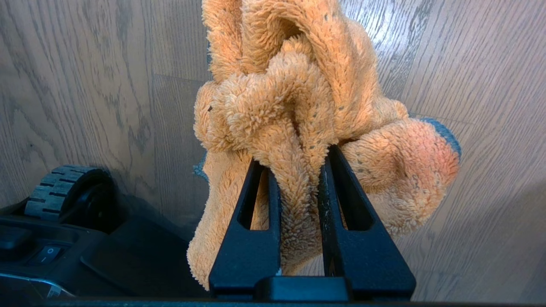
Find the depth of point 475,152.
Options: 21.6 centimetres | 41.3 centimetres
41.3 centimetres

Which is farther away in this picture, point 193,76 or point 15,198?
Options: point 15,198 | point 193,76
point 15,198

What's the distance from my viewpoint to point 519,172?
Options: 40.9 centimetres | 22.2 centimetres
40.9 centimetres

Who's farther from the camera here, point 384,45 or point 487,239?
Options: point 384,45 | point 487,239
point 487,239

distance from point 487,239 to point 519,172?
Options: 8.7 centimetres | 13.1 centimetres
13.1 centimetres

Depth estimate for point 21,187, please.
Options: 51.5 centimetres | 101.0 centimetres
51.5 centimetres

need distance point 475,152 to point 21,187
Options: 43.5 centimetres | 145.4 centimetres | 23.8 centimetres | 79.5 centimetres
79.5 centimetres

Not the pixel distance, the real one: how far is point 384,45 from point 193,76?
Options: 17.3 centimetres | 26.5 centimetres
26.5 centimetres

